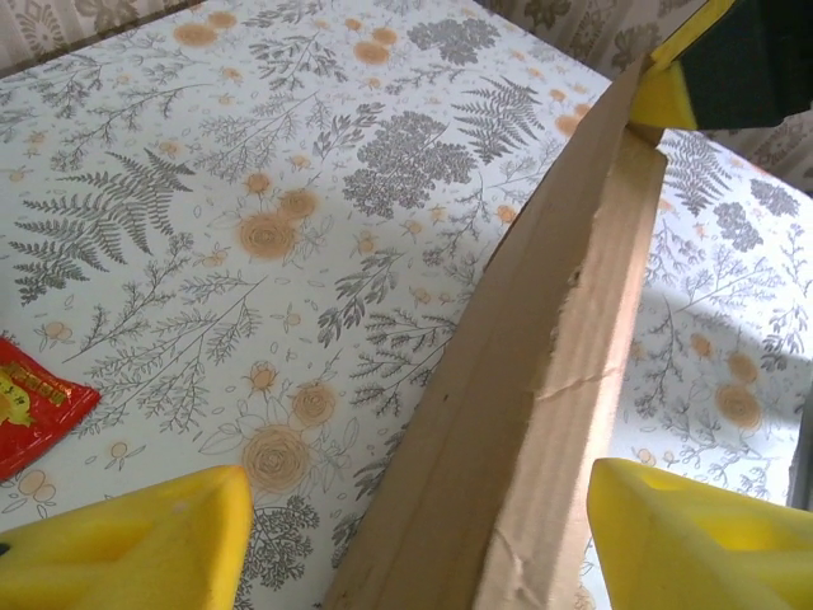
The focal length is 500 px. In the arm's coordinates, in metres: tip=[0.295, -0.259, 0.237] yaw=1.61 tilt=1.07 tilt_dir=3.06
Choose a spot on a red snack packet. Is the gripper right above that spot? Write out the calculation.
Red snack packet: pixel (43, 406)
Where the gripper would land: (345, 584)
Offset right in the image ≈ -0.177 m
Offset up in the image ≈ 0.090 m
Image right, in the arm's axes = (cos(yaw), sin(yaw)) = (cos(1.61), sin(1.61)) = (-0.039, 0.999)
Image up, in the arm's axes = (-sin(yaw), cos(yaw)) = (-0.999, -0.039)
Move = offset right · image right + offset up · image up = -0.177 · (-0.039, 0.999) + 0.090 · (-0.999, -0.039) = (-0.083, -0.180) m
Target = tip + move = (0.295, -0.259) + (-0.083, -0.180) = (0.212, -0.439) m
Length of the move = √((-0.083)² + (-0.180)²) = 0.198 m
Lined up (within 0.02 m)? 0.198 ≥ 0.02, so no
